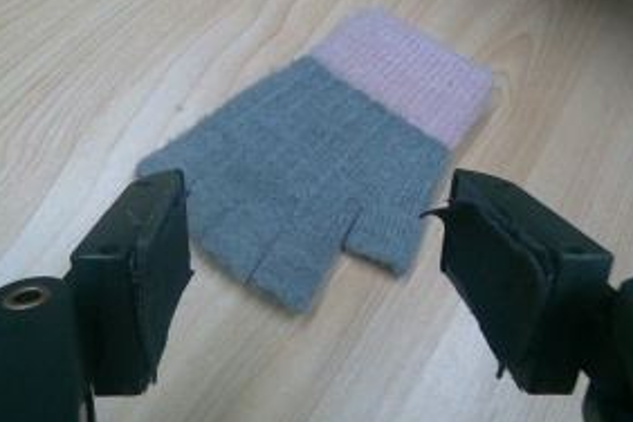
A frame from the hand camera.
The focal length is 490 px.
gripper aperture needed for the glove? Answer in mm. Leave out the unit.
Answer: 106
